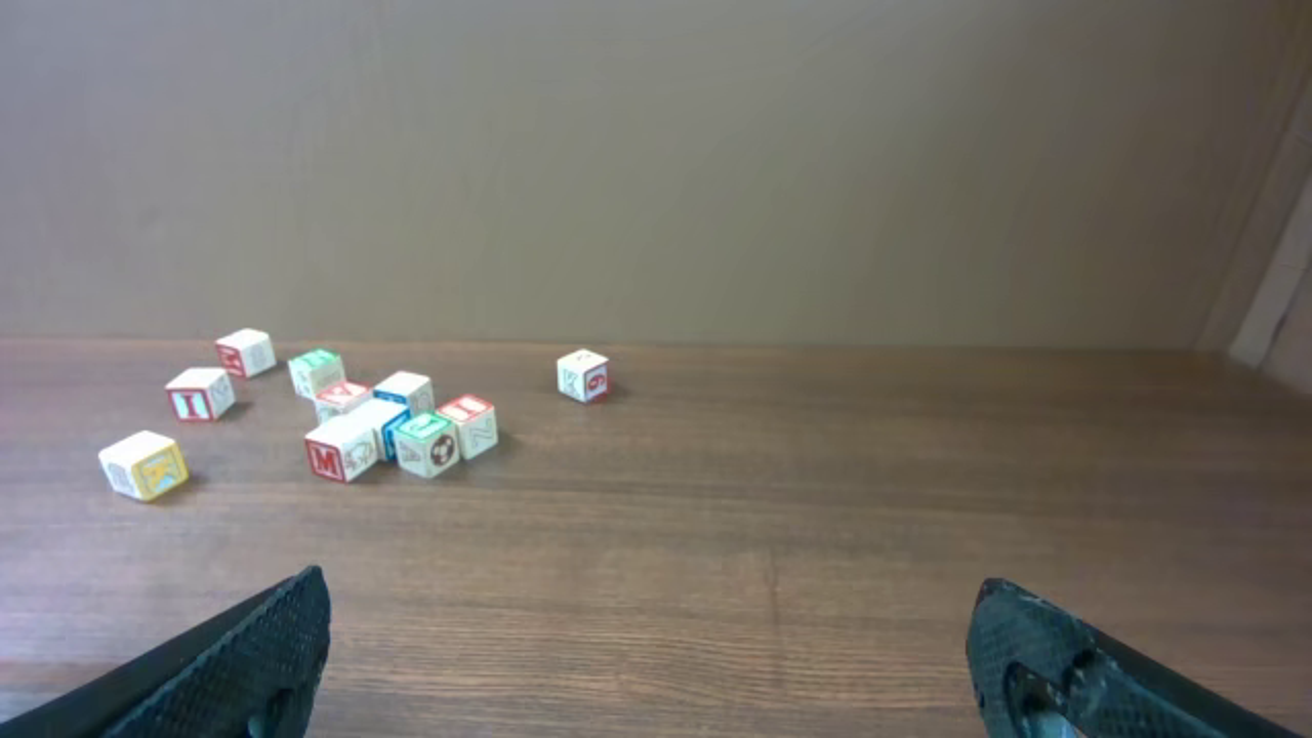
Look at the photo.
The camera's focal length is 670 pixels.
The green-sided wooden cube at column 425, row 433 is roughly 3.9 cm across.
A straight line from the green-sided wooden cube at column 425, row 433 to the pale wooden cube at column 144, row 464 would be 17.0 cm long.
